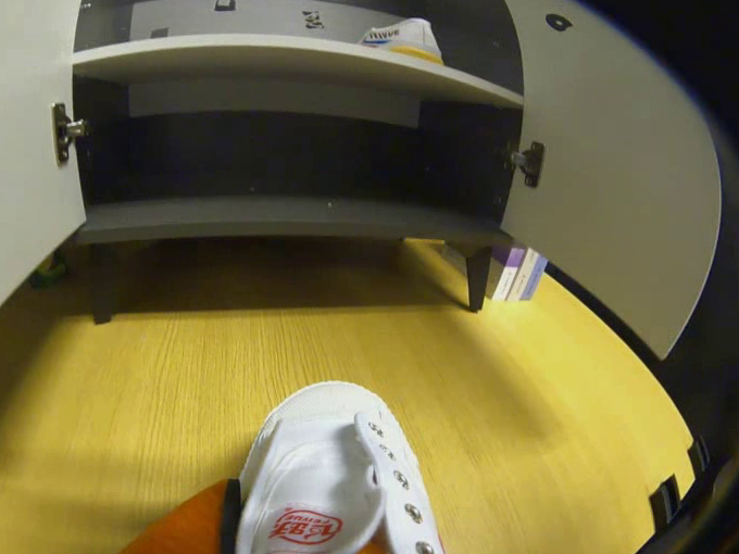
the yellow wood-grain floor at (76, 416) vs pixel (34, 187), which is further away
yellow wood-grain floor at (76, 416)

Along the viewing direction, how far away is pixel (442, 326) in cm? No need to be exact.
43

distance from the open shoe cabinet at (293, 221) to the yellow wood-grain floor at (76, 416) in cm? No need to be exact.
28

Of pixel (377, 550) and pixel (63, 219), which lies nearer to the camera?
pixel (377, 550)

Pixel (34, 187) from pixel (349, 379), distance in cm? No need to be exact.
32

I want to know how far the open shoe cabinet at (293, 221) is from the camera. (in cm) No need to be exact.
30

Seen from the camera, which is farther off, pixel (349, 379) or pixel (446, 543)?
pixel (349, 379)

